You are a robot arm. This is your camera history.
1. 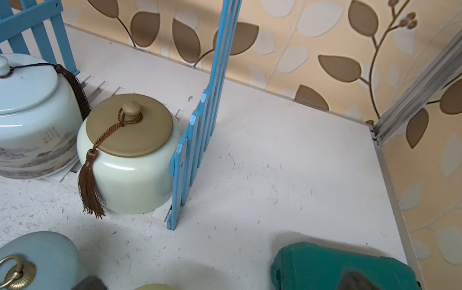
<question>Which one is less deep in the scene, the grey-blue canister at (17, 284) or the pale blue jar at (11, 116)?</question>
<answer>the grey-blue canister</answer>
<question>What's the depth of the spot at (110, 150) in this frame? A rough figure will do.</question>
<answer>0.25m</answer>
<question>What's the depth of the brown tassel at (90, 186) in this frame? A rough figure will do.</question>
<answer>0.26m</answer>
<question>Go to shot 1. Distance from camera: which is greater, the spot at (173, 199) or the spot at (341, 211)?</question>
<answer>the spot at (341, 211)</answer>
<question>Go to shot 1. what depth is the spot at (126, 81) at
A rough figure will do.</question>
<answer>0.51m</answer>
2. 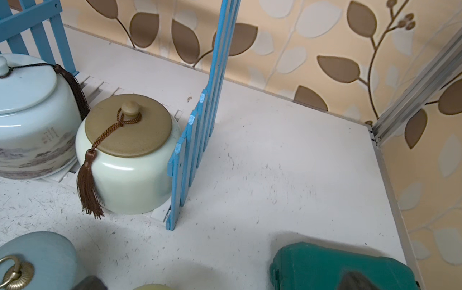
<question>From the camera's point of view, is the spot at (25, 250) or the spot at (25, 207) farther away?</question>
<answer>the spot at (25, 207)</answer>
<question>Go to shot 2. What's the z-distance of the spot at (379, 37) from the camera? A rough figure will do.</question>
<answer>0.53m</answer>
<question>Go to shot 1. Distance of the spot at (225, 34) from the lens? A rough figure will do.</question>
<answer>0.27m</answer>
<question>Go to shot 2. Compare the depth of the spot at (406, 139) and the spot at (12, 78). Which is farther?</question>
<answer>the spot at (406, 139)</answer>
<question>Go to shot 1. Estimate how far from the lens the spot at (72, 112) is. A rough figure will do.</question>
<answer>0.30m</answer>
